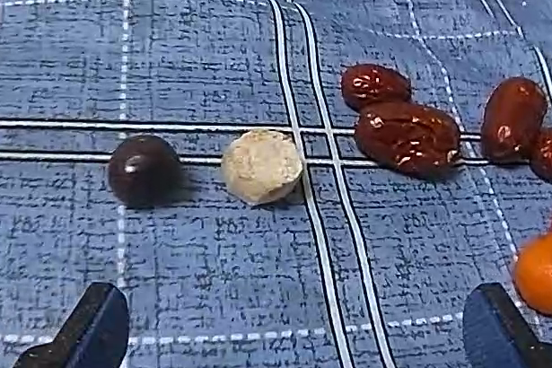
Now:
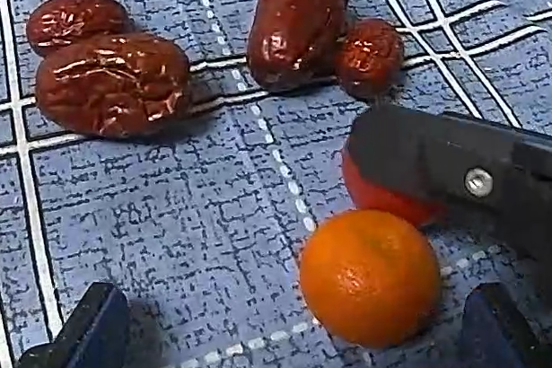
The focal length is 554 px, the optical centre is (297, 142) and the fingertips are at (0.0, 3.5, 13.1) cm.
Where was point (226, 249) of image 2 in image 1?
[468, 253]
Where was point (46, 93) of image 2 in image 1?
[370, 131]
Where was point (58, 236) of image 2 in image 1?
[368, 225]
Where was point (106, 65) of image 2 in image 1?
[416, 122]
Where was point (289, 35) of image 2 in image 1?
[513, 128]
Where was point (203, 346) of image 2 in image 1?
[455, 307]
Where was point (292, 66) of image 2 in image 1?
[513, 149]
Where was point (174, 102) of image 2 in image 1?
[451, 156]
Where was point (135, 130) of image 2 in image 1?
[421, 169]
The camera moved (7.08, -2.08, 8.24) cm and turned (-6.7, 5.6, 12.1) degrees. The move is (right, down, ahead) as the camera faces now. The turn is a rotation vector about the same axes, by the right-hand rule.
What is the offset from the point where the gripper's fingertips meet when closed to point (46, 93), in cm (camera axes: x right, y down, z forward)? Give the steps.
In image 1: (370, 131)
Lens distortion: too large to triangulate
Depth ≈ 13.8 cm
Right of the camera ≈ -6.8 cm
Down from the camera ≈ -1.3 cm
From the fingertips = (right, down, depth) − fingertips = (-6.8, -1.3, 13.8) − (0.0, 3.5, 13.1) = (-6.8, -4.8, 0.7) cm
If I closed now, would that point be between the fingertips? no
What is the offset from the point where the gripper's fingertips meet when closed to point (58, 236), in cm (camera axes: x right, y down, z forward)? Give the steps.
In image 1: (368, 225)
Lens distortion: too large to triangulate
Depth ≈ 13.0 cm
Right of the camera ≈ -6.1 cm
Down from the camera ≈ 2.4 cm
From the fingertips = (right, down, depth) − fingertips = (-6.1, 2.4, 13.0) − (0.0, 3.5, 13.1) = (-6.1, -1.1, -0.1) cm
If I closed now, would that point be between the fingertips? no
